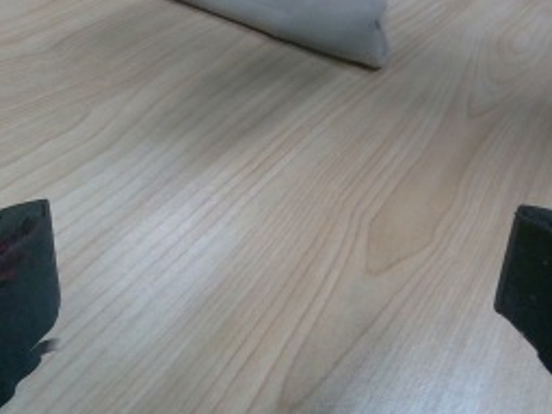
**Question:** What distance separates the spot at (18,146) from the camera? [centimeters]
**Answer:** 17.2

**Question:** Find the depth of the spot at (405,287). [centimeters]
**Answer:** 16.9

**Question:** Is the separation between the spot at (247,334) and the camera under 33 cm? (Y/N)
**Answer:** Y.

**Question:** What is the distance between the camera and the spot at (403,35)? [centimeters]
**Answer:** 30.0

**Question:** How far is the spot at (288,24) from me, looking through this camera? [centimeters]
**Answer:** 26.7

